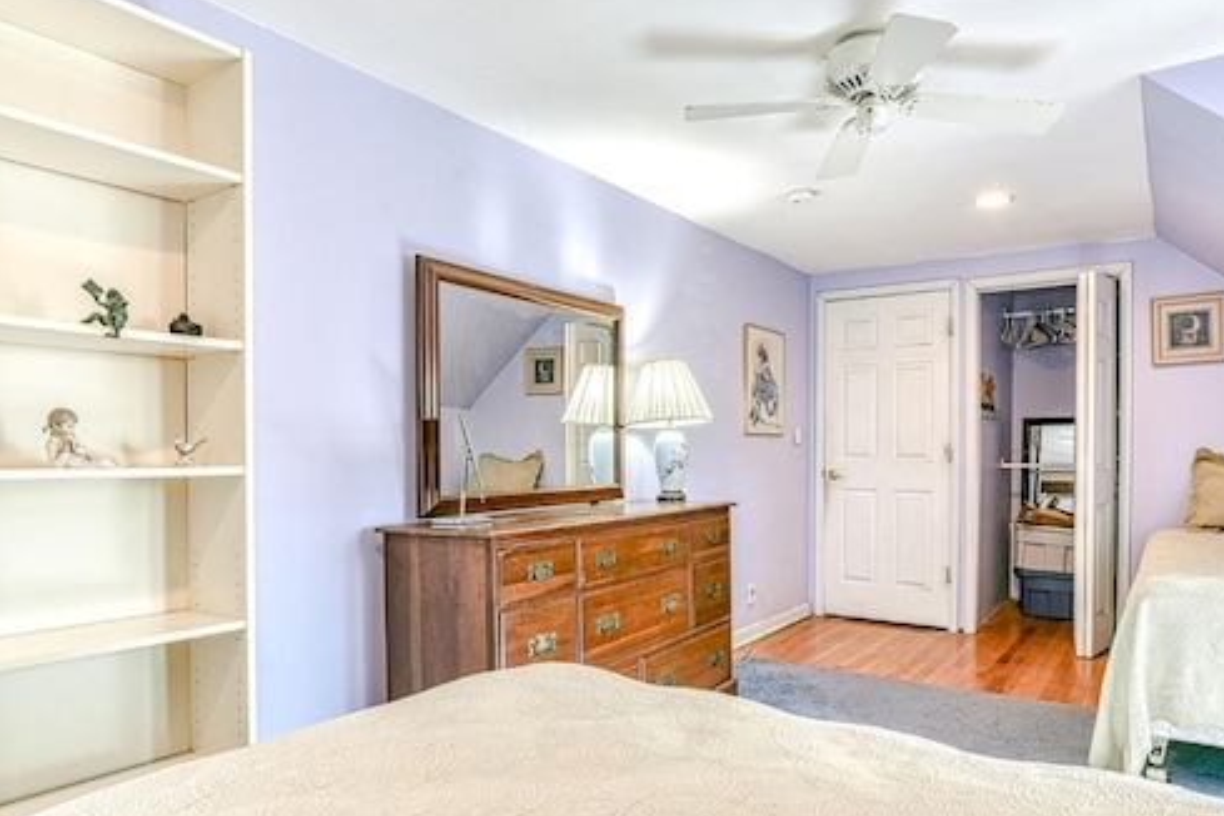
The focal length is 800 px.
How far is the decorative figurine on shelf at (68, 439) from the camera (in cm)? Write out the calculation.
Edge pixels: (48, 461), (116, 461)
Real size ≈ 14.9 cm
Apparent size = 116 − 48 = 68 px
Depth = focal length × real size ÷ apparent size = 800 × 14.9 ÷ 68 = 175.3 cm
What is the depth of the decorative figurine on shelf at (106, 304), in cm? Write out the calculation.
Edge pixels: (86, 279), (118, 337)
Real size ≈ 14.2 cm
Apparent size = √((118 − 86)² + (337 − 279)²) = 66 px
Depth = focal length × real size ÷ apparent size = 800 × 14.2 ÷ 66 = 172.1 cm
